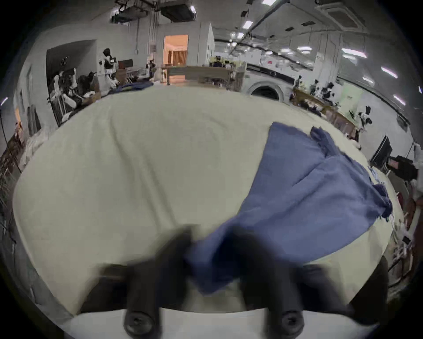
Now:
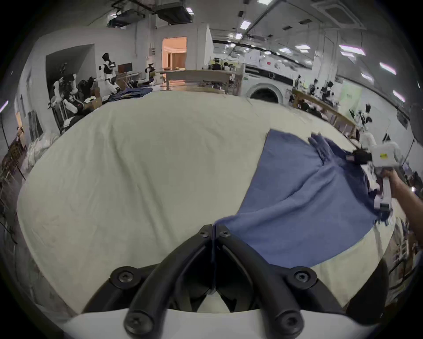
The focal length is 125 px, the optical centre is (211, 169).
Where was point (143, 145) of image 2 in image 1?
[145, 134]
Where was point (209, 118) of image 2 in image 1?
[212, 111]
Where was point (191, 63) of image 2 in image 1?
[192, 61]
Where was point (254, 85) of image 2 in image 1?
[255, 83]
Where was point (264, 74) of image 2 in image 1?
[266, 72]
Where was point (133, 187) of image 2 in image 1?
[134, 176]
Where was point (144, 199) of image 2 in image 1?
[146, 187]
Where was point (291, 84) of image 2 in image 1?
[292, 83]
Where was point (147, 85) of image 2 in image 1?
[148, 81]
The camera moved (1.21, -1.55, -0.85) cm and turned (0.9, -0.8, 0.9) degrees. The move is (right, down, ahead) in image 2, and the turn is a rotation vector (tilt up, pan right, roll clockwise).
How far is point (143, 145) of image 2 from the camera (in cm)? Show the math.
Match in image 1: (145, 134)
Lens distortion: too large to triangulate
Depth ≈ 26.9 cm
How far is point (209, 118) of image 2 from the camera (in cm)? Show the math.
Match in image 1: (212, 111)
Lens distortion: too large to triangulate
Depth ≈ 41.5 cm
